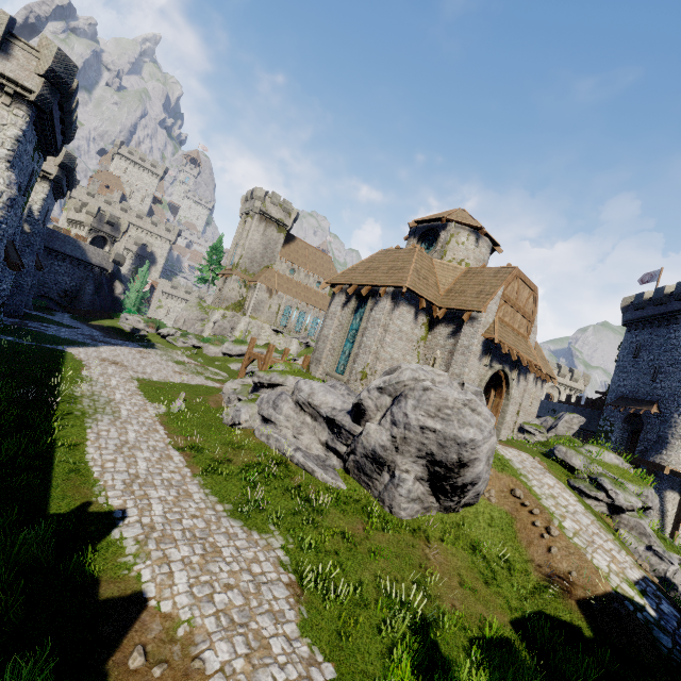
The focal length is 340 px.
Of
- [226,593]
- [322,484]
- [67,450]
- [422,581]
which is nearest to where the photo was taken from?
[226,593]

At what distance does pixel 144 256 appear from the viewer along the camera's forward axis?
74.9 m

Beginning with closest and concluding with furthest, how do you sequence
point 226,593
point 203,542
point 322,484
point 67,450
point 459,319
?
1. point 226,593
2. point 203,542
3. point 67,450
4. point 322,484
5. point 459,319

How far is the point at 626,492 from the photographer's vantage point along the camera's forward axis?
15148mm

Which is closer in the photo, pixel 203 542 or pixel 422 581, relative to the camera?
pixel 203 542

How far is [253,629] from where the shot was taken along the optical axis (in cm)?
671

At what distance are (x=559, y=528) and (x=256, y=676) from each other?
36.1 ft

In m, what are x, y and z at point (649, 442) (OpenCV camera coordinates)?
(28.01, 9.21, 30.86)

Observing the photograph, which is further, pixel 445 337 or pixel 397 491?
pixel 445 337

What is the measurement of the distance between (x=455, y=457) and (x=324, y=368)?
410 inches

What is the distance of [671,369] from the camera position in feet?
102

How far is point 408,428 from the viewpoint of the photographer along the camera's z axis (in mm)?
11930

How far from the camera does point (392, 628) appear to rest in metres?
8.05

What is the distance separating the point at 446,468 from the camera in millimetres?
11875

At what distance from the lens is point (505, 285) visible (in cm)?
1759

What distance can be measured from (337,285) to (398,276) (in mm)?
4748

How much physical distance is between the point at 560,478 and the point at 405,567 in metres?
10.7

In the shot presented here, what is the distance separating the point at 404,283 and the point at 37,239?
3881 cm

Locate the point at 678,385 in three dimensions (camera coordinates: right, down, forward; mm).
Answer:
(29611, 3964, 29844)

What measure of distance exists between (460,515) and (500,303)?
415 inches

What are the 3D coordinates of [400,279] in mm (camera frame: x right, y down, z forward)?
(3098, -3153, 17547)

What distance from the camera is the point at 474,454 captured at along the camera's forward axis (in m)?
11.4

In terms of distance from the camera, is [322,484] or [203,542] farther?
[322,484]
